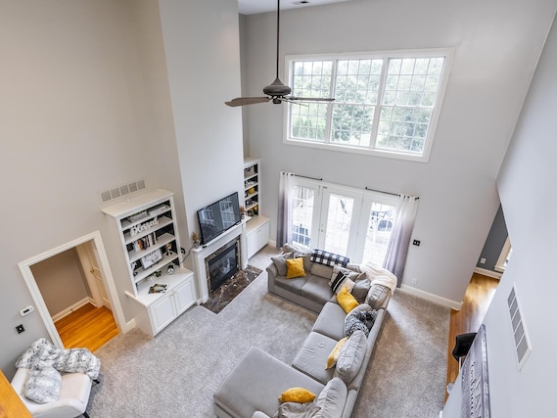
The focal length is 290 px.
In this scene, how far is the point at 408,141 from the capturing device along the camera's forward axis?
574cm

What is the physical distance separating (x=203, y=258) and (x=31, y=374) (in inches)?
117

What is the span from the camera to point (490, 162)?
5019 millimetres

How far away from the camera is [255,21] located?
6.37m

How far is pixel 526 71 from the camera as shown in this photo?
442cm

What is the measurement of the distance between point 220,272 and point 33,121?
4256 millimetres

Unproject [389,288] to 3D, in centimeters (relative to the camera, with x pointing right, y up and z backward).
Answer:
(201, -145, -548)

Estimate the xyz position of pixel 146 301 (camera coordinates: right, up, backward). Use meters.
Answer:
(-2.30, -1.61, -5.03)

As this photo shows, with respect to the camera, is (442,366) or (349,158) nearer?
(442,366)

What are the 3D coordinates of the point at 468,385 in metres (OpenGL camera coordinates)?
(2.01, -1.87, -3.21)

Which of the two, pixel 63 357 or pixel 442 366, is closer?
pixel 63 357

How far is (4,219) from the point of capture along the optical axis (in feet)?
11.9

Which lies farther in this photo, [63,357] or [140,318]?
[140,318]

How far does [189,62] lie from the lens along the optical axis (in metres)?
4.63

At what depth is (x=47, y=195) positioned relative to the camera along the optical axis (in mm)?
3972

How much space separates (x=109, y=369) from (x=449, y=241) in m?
6.48

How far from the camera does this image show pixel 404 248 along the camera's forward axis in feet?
20.4

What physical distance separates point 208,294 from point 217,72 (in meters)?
4.38

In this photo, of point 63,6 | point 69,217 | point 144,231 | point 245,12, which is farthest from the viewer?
point 245,12

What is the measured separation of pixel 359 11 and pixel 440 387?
6411 millimetres

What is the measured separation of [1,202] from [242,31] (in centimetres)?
554

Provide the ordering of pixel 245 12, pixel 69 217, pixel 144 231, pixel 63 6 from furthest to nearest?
pixel 245 12
pixel 144 231
pixel 69 217
pixel 63 6

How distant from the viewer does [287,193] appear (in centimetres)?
726
